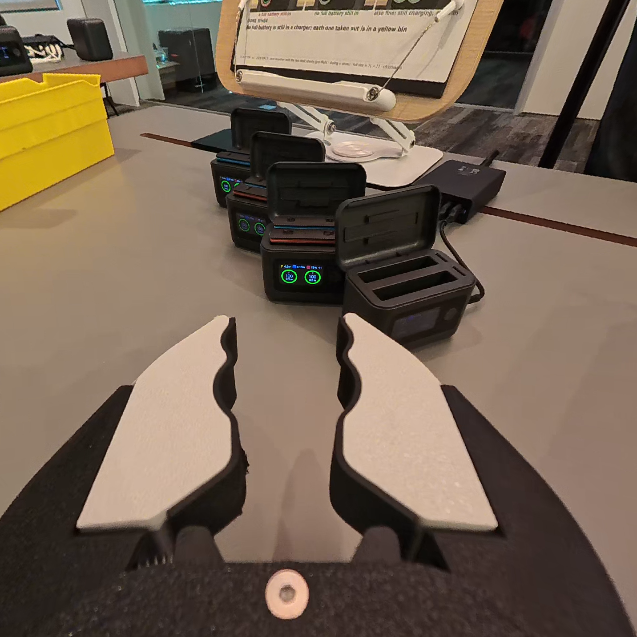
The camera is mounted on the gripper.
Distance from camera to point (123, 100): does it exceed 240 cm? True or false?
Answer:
True
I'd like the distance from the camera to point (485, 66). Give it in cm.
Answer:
Around 481.0 cm
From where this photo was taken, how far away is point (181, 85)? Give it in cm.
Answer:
Around 429.0 cm
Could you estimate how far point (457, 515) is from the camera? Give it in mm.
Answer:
Around 63 mm
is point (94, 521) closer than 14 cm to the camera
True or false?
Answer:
True
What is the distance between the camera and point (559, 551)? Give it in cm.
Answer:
Around 5.9 cm
